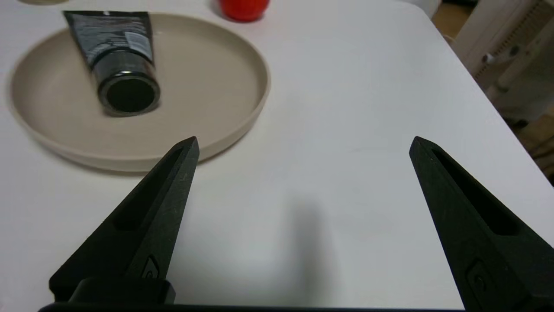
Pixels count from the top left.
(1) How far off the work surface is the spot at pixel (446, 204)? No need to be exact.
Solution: 5 in.
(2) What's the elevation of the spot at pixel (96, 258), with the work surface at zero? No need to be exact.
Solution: 5 in.
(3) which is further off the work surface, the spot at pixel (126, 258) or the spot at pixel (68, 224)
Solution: The spot at pixel (126, 258).
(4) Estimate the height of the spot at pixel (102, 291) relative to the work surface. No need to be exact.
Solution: 5 in.
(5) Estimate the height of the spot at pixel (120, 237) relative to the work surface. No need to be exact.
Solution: 5 in.
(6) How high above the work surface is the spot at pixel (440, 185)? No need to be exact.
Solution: 5 in.
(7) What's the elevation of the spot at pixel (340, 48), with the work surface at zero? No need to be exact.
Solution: 0 in.
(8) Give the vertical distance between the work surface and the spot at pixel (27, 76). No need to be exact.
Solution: 1 in.
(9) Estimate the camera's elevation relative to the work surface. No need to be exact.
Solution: 8 in.
